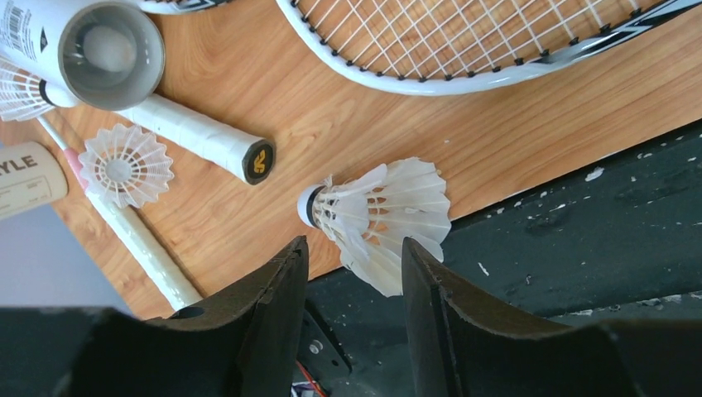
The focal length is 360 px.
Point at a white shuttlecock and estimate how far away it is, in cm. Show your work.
Location: (372, 211)
Edge pixels: (341, 251), (437, 173)
Apparent span = sqrt((437 - 341)**2 + (251 - 173)**2) = 124 px
Physical span ~ 6.1 cm
Depth = focal length * physical span / apparent span = 360 * 6.1 / 124 = 17.7 cm
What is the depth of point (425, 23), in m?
0.154
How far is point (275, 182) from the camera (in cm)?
24.4
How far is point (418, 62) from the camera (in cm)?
16.2
